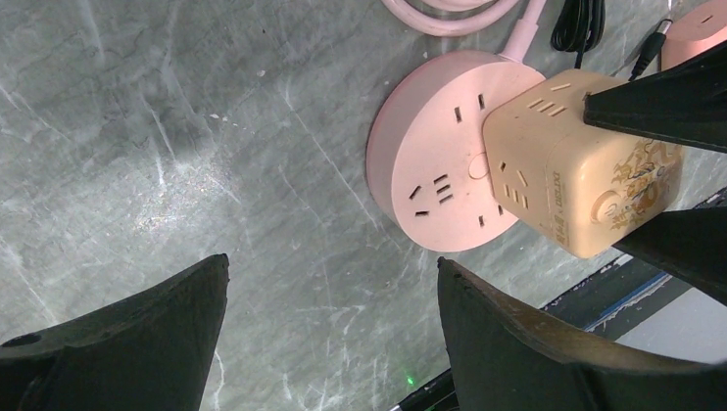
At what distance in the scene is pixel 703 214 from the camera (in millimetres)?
180

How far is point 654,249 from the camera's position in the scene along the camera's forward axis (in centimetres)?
17.7

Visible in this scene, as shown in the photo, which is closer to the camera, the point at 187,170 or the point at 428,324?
the point at 187,170

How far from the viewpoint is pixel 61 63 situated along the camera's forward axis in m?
0.147

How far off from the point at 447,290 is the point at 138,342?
88mm

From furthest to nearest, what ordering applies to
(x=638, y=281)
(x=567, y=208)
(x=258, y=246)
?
1. (x=638, y=281)
2. (x=258, y=246)
3. (x=567, y=208)

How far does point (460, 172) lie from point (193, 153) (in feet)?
0.406

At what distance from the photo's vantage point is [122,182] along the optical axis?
0.174 metres

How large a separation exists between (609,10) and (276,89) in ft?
0.622

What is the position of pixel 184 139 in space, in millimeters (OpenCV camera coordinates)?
(-76, -28, 176)

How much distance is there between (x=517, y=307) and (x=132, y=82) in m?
0.155

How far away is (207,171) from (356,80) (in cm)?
7.9

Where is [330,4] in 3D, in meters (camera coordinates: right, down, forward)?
(-0.014, -0.083, 0.176)

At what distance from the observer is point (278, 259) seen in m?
0.224

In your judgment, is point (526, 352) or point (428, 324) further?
point (428, 324)

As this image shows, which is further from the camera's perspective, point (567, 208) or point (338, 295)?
point (338, 295)

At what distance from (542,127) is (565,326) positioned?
0.106 m

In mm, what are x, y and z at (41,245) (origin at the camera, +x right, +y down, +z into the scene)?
(-136, 17, 172)

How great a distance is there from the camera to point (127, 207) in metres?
0.179

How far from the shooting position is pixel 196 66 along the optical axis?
16.6cm

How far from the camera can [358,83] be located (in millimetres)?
197

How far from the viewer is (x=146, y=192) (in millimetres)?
180

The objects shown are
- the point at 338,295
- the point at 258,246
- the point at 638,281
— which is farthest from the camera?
the point at 638,281
